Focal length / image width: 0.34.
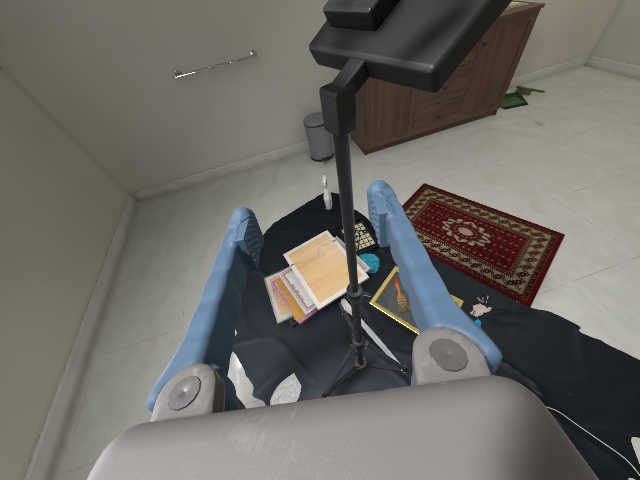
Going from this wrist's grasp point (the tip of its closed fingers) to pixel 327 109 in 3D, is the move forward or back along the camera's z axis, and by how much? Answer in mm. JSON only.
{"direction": "forward", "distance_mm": 68}

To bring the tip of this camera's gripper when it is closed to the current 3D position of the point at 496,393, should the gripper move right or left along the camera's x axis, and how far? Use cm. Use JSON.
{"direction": "right", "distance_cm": 4.1}

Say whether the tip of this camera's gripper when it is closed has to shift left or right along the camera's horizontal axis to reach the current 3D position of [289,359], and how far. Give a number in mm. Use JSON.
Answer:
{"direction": "left", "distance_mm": 153}

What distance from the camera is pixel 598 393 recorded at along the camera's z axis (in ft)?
3.215

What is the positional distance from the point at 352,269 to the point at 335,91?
1.064ft

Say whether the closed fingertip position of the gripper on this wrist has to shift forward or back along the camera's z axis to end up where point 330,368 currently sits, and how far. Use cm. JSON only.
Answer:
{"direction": "forward", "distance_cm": 101.1}

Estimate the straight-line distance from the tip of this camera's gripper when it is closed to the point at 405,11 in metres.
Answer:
0.203

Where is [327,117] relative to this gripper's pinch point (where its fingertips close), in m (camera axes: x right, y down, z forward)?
(0.013, -0.110, 0.075)

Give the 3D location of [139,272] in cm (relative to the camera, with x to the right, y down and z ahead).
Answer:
(-134.2, 24.2, 178.0)

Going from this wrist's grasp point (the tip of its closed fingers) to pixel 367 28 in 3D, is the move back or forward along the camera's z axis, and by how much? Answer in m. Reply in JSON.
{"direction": "forward", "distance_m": 0.048}

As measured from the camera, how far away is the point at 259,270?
1619mm

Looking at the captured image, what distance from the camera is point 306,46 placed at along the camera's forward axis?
1.868 metres

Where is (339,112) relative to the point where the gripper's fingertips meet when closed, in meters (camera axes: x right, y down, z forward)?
(0.024, -0.107, 0.059)

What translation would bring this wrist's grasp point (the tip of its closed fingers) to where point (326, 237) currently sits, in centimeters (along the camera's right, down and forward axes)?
(4.8, 0.2, 140.8)

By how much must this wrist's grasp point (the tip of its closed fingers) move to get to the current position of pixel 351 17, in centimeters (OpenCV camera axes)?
(3.5, -19.2, 5.0)

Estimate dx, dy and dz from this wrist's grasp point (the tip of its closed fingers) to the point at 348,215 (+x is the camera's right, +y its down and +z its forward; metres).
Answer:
(0.048, -0.018, 0.183)

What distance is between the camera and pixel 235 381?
3.989 feet

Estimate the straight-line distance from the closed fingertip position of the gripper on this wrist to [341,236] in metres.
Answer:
1.501
